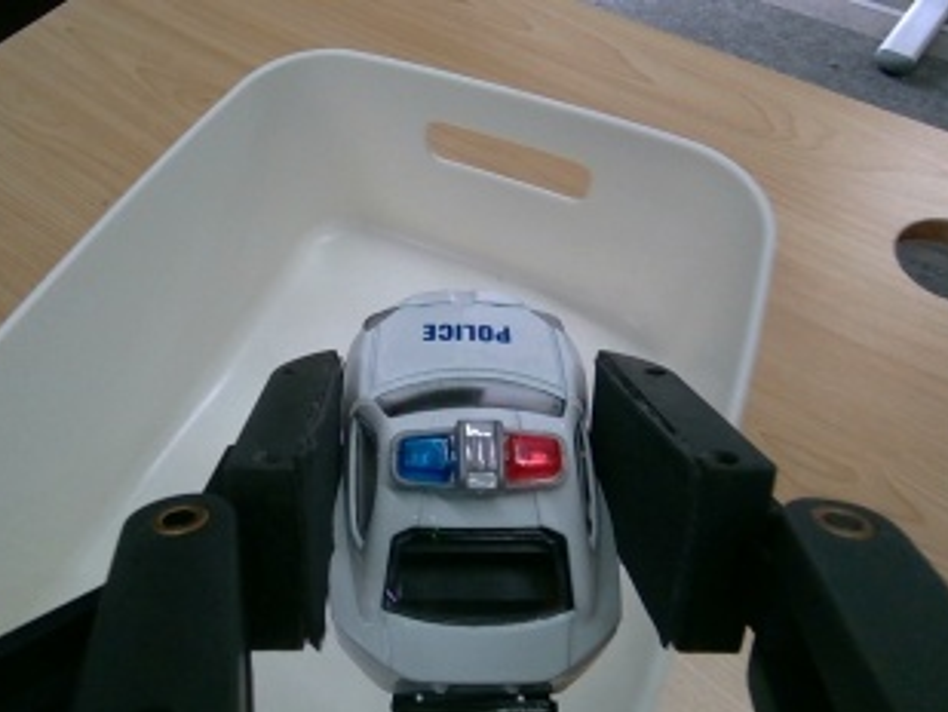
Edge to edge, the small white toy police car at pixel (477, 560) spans 1.4 in.
